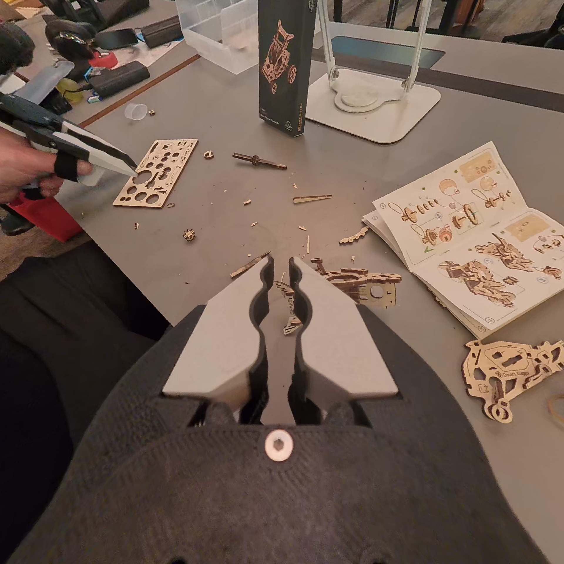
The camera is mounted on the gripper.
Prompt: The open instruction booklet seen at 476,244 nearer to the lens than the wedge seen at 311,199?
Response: Yes.

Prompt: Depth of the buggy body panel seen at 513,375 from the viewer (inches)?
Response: Its depth is about 7.8 in.

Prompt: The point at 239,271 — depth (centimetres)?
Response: The point at 239,271 sits about 28.5 cm away.

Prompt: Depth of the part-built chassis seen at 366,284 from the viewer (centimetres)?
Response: That's 21.4 cm.

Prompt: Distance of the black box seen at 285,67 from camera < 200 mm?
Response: No.

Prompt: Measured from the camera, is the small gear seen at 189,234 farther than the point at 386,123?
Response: No.

